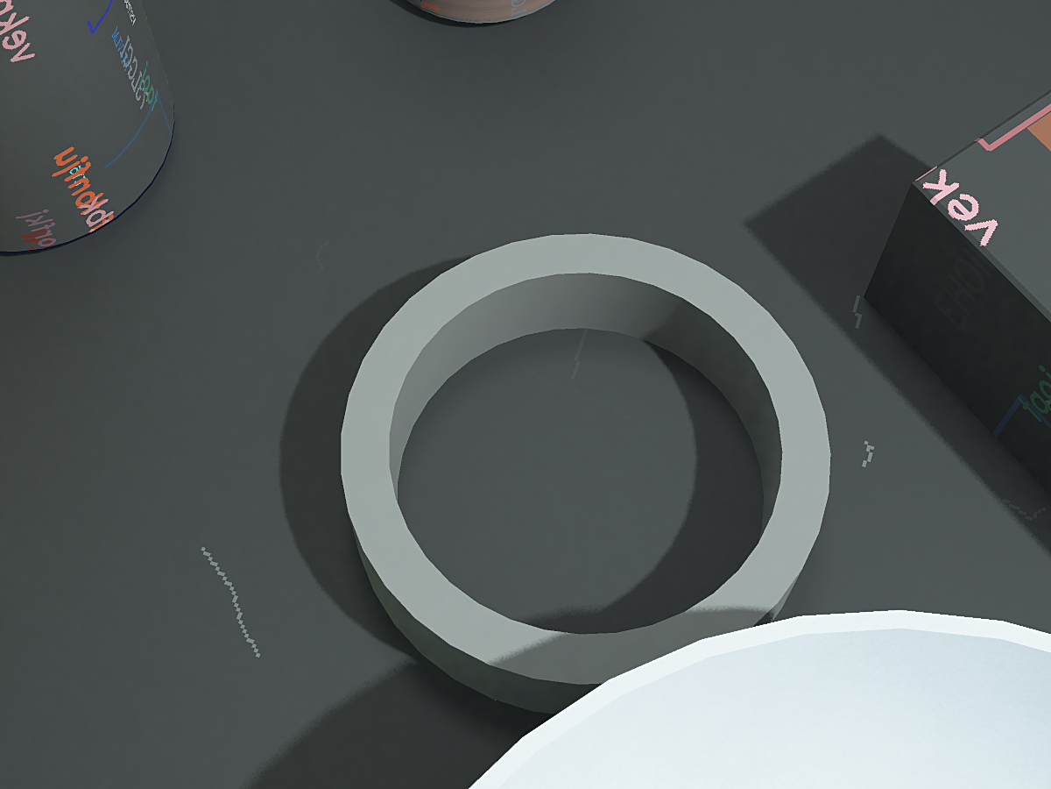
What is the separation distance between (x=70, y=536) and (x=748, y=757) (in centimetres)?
14.4

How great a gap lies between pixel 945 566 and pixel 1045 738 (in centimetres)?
6.0

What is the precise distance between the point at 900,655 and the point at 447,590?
83mm

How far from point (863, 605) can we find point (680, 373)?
6.2cm

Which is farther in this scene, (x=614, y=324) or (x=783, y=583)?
(x=614, y=324)

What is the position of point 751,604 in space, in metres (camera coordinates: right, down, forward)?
(0.042, 0.039, 0.282)

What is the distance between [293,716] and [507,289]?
3.72 inches

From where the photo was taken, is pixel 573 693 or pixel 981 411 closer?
pixel 573 693

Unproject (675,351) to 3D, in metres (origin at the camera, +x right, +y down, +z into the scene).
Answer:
(0.032, -0.009, 0.330)

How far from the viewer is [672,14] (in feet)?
1.22

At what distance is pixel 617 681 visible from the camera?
24.0cm

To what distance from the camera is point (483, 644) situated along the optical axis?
278mm

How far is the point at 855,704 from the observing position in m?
0.26

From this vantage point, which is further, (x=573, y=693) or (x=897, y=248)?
(x=897, y=248)

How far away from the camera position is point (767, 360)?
30.4cm

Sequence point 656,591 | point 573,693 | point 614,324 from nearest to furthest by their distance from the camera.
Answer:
point 573,693 < point 656,591 < point 614,324

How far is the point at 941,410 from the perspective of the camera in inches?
12.82

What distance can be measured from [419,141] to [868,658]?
16.7 centimetres

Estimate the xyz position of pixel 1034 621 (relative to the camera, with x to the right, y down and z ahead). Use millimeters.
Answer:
(102, 45, 306)

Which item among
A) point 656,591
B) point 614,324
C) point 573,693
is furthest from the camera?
point 614,324

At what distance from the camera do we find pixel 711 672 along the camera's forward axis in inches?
9.64

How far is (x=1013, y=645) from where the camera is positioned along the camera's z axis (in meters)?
0.24

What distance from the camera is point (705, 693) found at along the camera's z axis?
249mm
